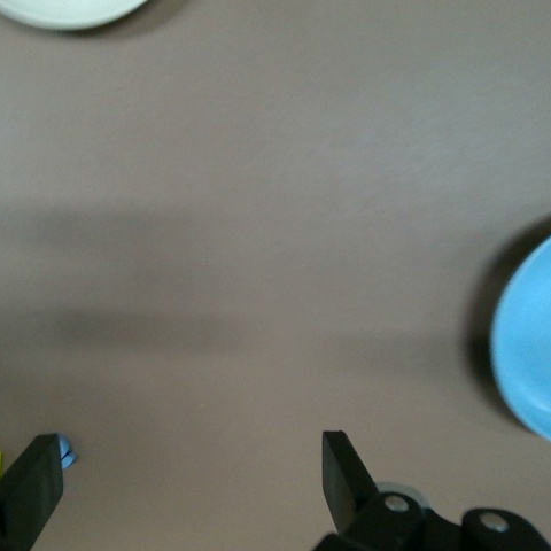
Q: In the direction the gripper is pointing, how far off is the blue plate at 546,346? Report lengths in cm. Number only.
A: 18.2
Q: If you want to line up with the blue plate at 546,346, is it a left or a right move?
A: right
